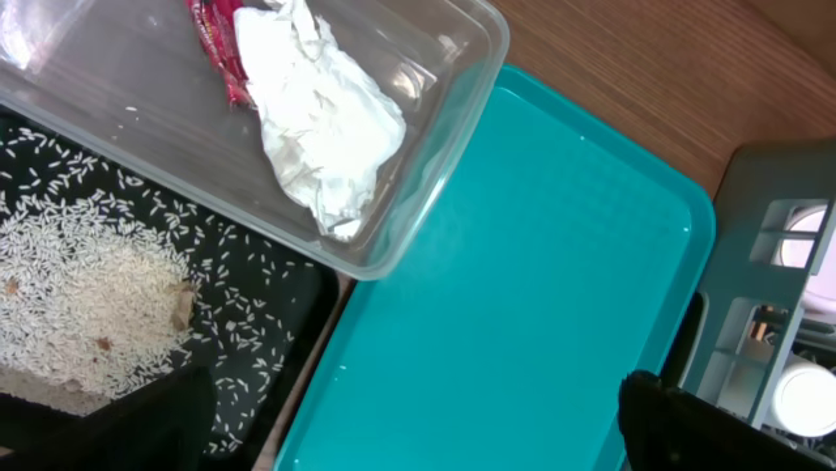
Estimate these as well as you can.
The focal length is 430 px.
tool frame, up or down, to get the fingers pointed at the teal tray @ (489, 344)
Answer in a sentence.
For pointing at the teal tray @ (489, 344), the required vertical shift in gripper coordinates is down.

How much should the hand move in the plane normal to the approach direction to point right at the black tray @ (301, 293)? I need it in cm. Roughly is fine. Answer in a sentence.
In the gripper's own frame, pointing the fingers straight at the black tray @ (301, 293) calls for a shift of 9 centimeters to the left and 12 centimeters down.

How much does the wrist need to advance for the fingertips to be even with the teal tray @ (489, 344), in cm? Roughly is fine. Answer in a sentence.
Depth-wise, along the approach, the teal tray @ (489, 344) lies in front of the fingers by 23 centimeters.

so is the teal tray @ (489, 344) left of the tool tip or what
No.

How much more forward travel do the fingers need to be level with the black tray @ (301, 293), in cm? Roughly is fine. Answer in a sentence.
To be level with the black tray @ (301, 293), the gripper must still advance 21 centimeters.

